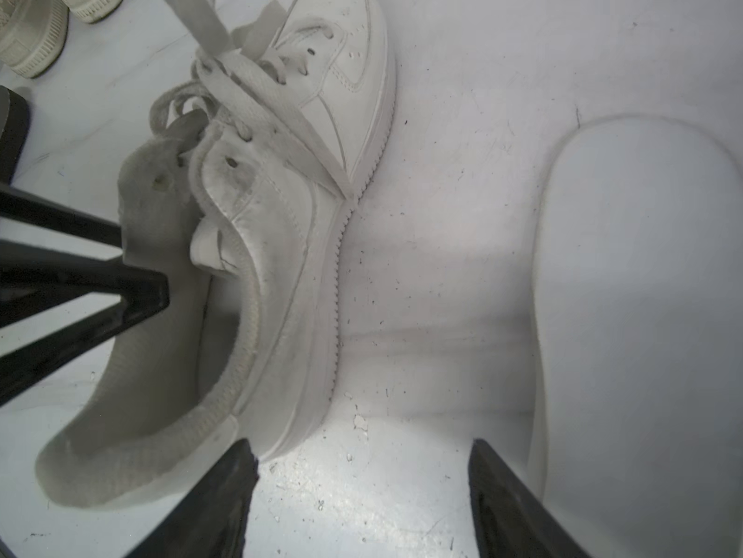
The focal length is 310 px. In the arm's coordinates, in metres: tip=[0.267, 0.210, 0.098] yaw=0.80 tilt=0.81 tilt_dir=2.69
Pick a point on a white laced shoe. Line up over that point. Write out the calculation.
White laced shoe: pixel (284, 232)
Going straight down, the gripper lands at: (410, 423)
Error right in the picture ≈ -0.035 m
Error up in the picture ≈ 0.075 m
Picture right, in the arm's axes = (cos(yaw), sin(yaw)) = (cos(0.80), sin(0.80)) = (0.697, 0.717)
Picture up, in the arm's axes = (-sin(yaw), cos(yaw)) = (-0.717, 0.697)
Move = error right × picture right + error up × picture up = -0.035 × (0.697, 0.717) + 0.075 × (-0.717, 0.697) = (-0.078, 0.027) m
Goal = tip + move = (0.267, 0.210) + (-0.078, 0.027) = (0.189, 0.237) m
Length of the move = √((-0.078)² + 0.027²) = 0.083 m
Lined up already (within 0.02 m)? 0.083 ≥ 0.02, so no
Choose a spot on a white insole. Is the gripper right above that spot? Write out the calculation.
White insole: pixel (651, 313)
Going straight down, the gripper lands at: (410, 423)
Error right in the picture ≈ 0.115 m
Error up in the picture ≈ 0.050 m
Picture right, in the arm's axes = (cos(yaw), sin(yaw)) = (cos(0.80), sin(0.80)) = (0.697, 0.717)
Picture up, in the arm's axes = (-sin(yaw), cos(yaw)) = (-0.717, 0.697)
Move = error right × picture right + error up × picture up = 0.115 × (0.697, 0.717) + 0.050 × (-0.717, 0.697) = (0.044, 0.117) m
Goal = tip + move = (0.267, 0.210) + (0.044, 0.117) = (0.311, 0.327) m
Length of the move = √(0.044² + 0.117²) = 0.125 m
Lined up (within 0.02 m)? 0.125 ≥ 0.02, so no
